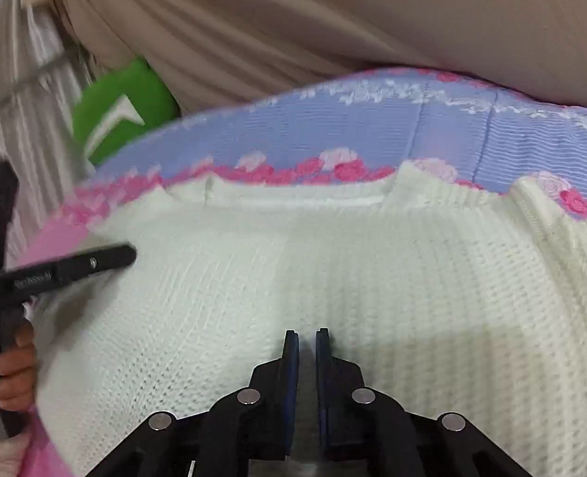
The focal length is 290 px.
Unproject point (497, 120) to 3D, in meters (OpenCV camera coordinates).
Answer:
(0.212, -0.133, 0.231)

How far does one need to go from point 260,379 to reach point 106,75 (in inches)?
36.85

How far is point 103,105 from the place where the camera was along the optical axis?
2.017 ft

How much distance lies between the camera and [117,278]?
7.65 inches

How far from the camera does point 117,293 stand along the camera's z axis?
7.20 inches

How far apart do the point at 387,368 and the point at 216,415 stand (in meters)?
0.067

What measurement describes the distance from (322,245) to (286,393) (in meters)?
0.098

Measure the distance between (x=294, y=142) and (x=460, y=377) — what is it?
0.289 metres

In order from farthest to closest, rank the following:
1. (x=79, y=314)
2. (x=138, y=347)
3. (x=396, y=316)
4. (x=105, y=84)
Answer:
(x=105, y=84)
(x=79, y=314)
(x=138, y=347)
(x=396, y=316)

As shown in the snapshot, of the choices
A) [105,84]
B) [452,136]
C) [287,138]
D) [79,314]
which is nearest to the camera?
[79,314]

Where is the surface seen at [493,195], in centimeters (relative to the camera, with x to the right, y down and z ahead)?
(14.0, -3.5, 16.7)

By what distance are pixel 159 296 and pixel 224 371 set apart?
0.077 metres

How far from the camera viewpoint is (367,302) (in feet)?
0.409

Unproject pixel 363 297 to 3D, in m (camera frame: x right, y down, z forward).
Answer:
(0.032, 0.027, 0.127)

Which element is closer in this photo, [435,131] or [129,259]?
[129,259]

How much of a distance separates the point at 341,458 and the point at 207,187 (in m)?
0.289

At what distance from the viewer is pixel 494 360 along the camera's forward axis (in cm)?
8.5

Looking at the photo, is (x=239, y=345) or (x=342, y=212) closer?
(x=239, y=345)

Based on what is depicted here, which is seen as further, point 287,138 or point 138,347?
point 287,138

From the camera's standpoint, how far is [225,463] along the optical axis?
0.047 metres

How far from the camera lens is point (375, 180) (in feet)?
0.748

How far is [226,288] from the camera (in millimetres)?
155

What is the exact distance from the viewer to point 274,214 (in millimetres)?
221
